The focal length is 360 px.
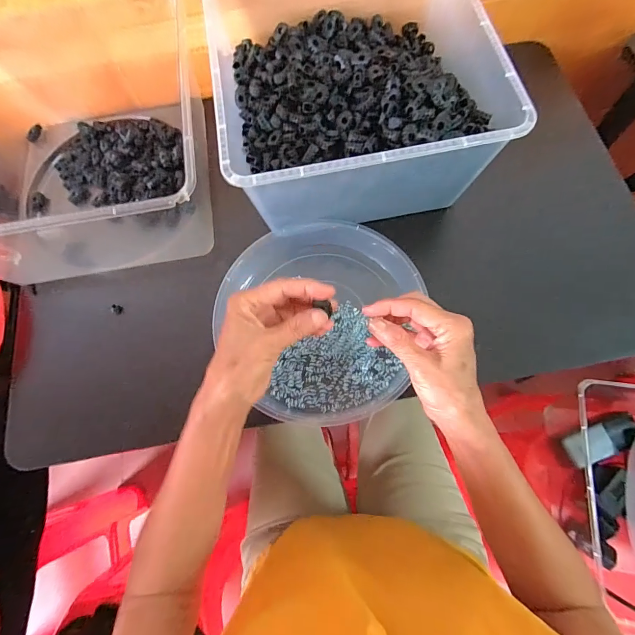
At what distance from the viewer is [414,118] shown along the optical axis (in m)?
0.36

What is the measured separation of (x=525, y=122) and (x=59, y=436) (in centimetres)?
60.0

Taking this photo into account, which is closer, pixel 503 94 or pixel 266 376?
pixel 266 376

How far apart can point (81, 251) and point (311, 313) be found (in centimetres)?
37.7

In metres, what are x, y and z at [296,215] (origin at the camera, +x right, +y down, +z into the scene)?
(-0.024, -0.117, 0.409)

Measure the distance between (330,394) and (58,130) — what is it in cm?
56.2

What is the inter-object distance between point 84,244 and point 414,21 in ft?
1.76

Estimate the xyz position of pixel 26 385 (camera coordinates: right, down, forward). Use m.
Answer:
(-0.336, 0.078, 0.413)

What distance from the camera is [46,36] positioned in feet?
1.43

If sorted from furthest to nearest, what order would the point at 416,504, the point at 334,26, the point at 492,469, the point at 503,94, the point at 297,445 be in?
the point at 297,445
the point at 416,504
the point at 334,26
the point at 503,94
the point at 492,469

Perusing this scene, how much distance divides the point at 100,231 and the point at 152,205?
216mm

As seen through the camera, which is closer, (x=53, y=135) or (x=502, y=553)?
(x=502, y=553)

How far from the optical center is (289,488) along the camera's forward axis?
568 mm

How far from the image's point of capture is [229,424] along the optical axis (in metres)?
0.29

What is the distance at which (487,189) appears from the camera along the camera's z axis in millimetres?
598

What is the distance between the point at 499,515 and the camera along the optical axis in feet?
0.98

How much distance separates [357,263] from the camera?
44.3 centimetres

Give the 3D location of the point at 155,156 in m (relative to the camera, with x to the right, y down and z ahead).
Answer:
(-0.228, -0.226, 0.503)

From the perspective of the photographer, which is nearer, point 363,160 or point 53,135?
point 363,160

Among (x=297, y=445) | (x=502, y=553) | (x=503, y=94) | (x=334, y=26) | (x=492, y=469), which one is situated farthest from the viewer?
(x=297, y=445)

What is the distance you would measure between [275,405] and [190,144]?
278 mm

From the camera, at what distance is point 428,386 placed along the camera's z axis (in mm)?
276

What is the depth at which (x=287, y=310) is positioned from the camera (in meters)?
0.32
